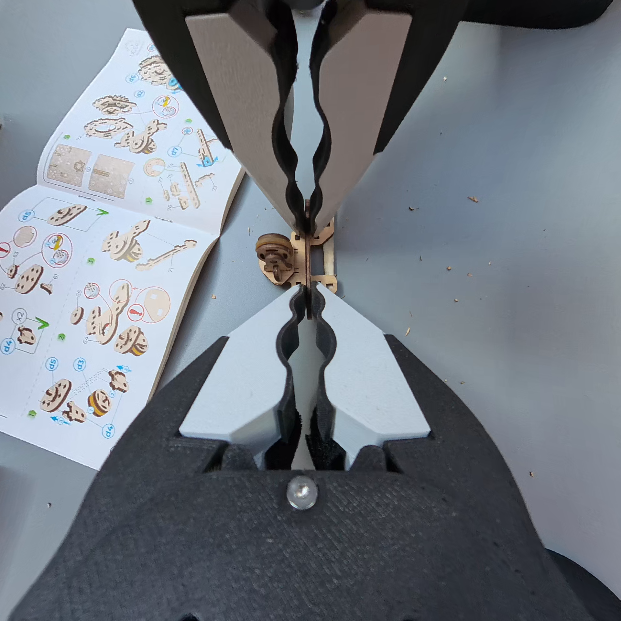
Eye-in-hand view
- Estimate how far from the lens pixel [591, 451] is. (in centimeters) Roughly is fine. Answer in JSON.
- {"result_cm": 14}
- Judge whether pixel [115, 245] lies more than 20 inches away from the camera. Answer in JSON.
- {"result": false}
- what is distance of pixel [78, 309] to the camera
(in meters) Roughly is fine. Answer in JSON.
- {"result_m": 0.16}
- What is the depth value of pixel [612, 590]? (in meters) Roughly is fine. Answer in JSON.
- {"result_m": 0.13}
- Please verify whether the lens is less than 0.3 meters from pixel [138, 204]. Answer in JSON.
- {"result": true}
